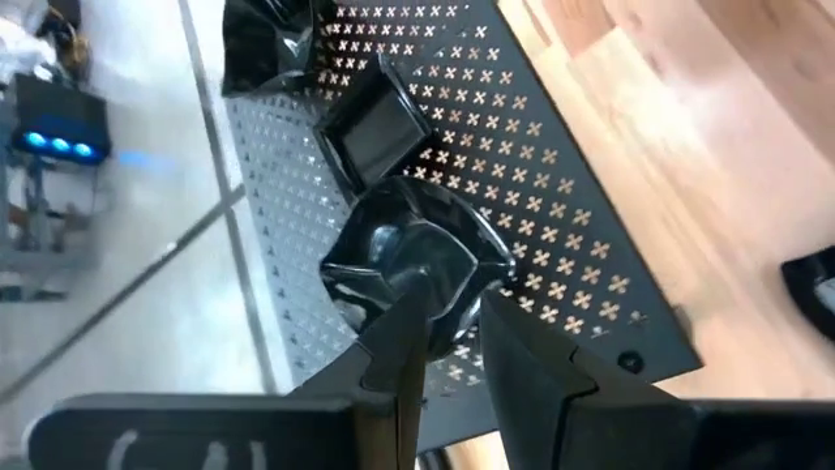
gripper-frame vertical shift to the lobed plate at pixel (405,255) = 21 millimetres down.
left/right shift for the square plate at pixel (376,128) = 36 millimetres to the left.
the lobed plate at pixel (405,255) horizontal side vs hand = Left.
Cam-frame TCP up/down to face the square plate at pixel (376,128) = Up.
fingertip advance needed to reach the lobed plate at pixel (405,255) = 92 millimetres.
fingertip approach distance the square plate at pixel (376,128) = 150 millimetres.
